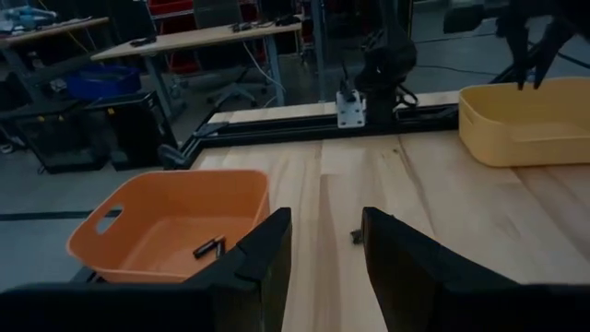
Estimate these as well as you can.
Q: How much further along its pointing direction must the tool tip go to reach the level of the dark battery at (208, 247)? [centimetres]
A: Approx. 21.9 centimetres.
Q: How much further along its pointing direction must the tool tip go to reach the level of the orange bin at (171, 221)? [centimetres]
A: Approx. 27.9 centimetres.
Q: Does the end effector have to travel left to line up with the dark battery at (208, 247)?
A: Yes.
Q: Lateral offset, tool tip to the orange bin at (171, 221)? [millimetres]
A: Left 193 millimetres.
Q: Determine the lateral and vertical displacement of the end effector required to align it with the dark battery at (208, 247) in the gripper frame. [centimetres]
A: Left 12.1 centimetres, then down 16.4 centimetres.
